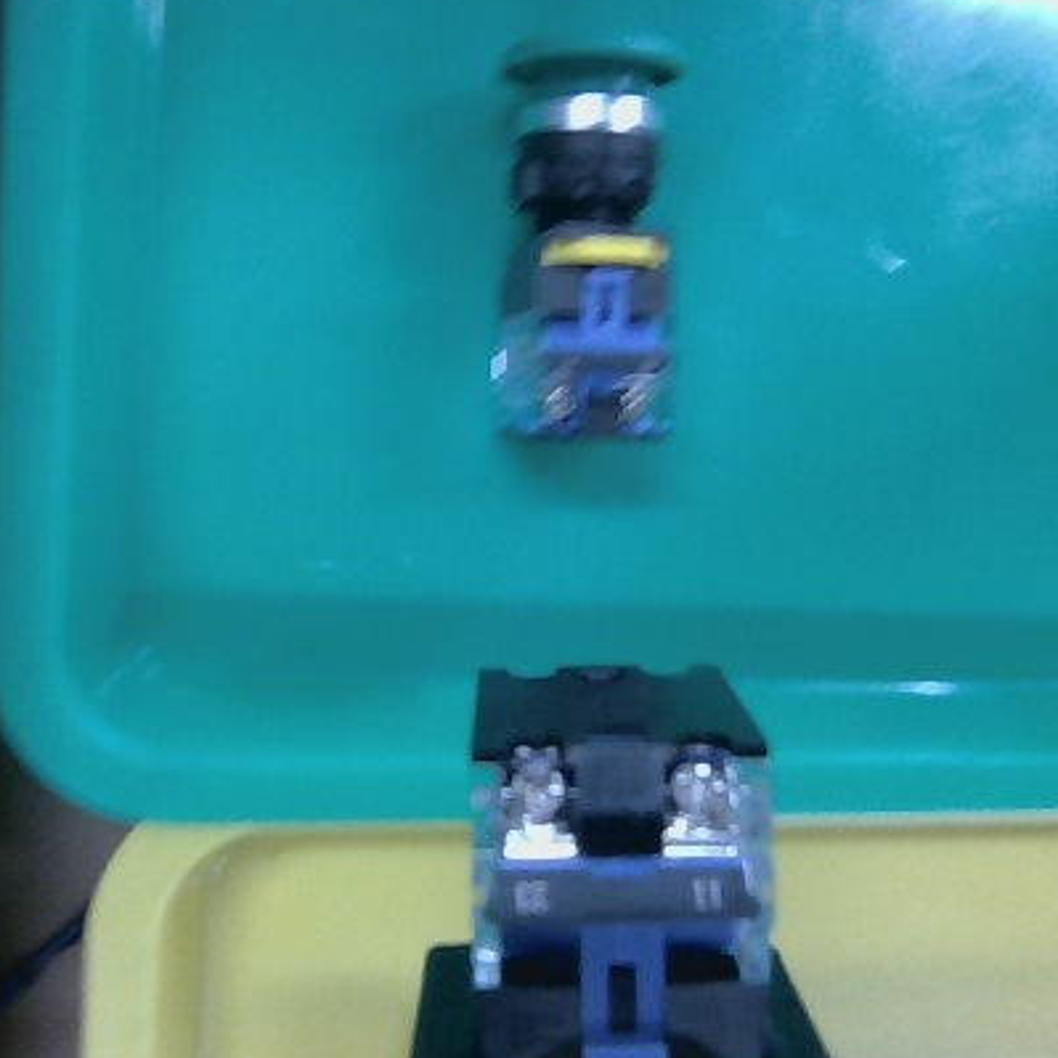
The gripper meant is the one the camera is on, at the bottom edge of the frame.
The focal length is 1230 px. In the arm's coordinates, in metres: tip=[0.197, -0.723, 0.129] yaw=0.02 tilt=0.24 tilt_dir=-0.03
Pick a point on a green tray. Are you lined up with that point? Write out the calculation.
Green tray: pixel (993, 505)
Going straight down, the gripper lands at: (605, 1030)
Gap right in the image ≈ 0.140 m
Gap up in the image ≈ 0.060 m
Image right, in the arm's axes = (cos(yaw), sin(yaw)) = (cos(0.02), sin(0.02)) = (1.000, 0.020)
Image up, in the arm's axes = (-sin(yaw), cos(yaw)) = (-0.020, 1.000)
Move = gap right × image right + gap up × image up = 0.140 × (1.000, 0.020) + 0.060 × (-0.020, 1.000) = (0.139, 0.063) m
Target = tip + move = (0.197, -0.723) + (0.139, 0.063) = (0.336, -0.660) m
Length of the move = √(0.139² + 0.063²) = 0.153 m
Lined up (within 0.02 m)? 0.153 ≥ 0.02, so no
